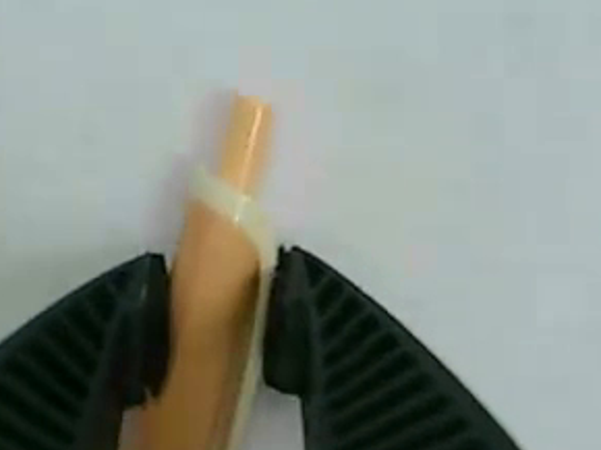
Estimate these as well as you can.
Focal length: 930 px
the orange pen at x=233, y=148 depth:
13 cm
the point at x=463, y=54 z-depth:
13 cm
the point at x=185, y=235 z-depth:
14 cm
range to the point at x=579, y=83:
13 cm
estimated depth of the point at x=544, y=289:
14 cm
